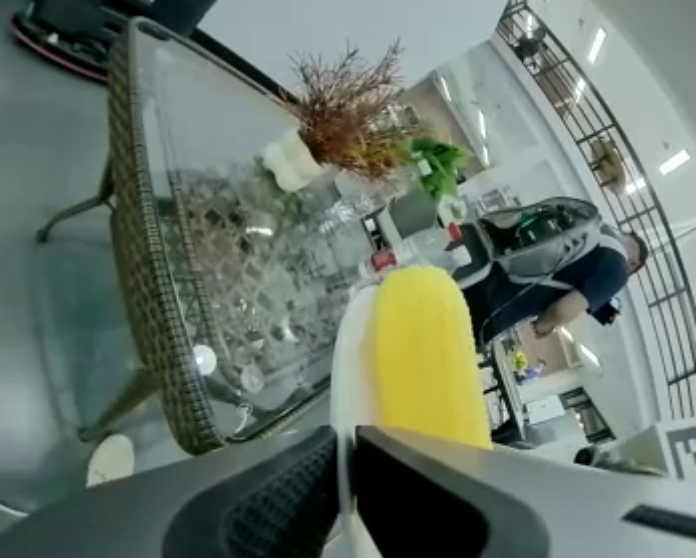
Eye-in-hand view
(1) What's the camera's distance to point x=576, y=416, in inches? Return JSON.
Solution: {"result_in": 182.6}
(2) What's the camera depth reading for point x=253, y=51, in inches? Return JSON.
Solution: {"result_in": 74.3}
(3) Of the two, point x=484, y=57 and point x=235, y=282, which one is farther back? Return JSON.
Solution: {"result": "point x=484, y=57"}
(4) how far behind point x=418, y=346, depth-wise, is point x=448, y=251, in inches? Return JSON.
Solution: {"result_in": 15.1}
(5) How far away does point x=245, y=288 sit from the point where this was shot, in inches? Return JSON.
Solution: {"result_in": 14.2}
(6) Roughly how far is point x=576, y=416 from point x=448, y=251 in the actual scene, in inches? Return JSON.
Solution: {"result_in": 251.8}
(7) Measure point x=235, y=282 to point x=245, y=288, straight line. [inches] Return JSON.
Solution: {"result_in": 0.6}
